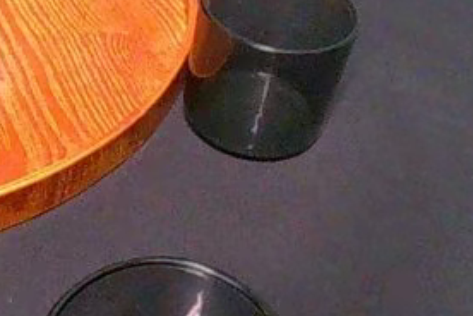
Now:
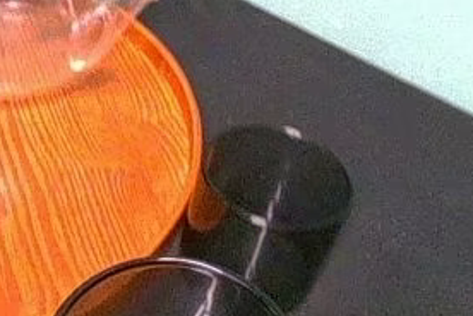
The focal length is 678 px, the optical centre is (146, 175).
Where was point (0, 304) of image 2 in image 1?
[5, 159]
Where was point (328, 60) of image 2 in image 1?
out of view
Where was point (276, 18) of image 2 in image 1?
out of view
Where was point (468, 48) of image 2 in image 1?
out of view
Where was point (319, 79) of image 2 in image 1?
out of view
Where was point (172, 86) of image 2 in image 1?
out of view
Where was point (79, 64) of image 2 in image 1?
out of view
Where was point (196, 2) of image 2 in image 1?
out of view
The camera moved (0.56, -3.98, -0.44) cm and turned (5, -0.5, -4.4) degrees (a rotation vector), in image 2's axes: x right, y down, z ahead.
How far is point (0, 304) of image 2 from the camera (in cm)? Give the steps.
Same point in image 1: (5, 159)
Lens distortion: small
Without the rotation = (5, 159) rotated by (-5, 0.5, 4.4) degrees = (10, 208)
Parallax in y = 208 - 304 = -96 px
Pixels from centre = 208 - 175 = 33 px
Depth = (focal length · move down - pixels from centre · move ahead) / parallax = (678 · (-3.98) - 33 · (-0.44)) / (-96) = (-2698.44 - (-14.52)) / (-96) = -2683.92 / (-96) = 28.0 cm
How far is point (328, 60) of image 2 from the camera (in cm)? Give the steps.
Same point in image 1: out of view, so can't triangulate
Depth by eye ≈ 47.5 cm
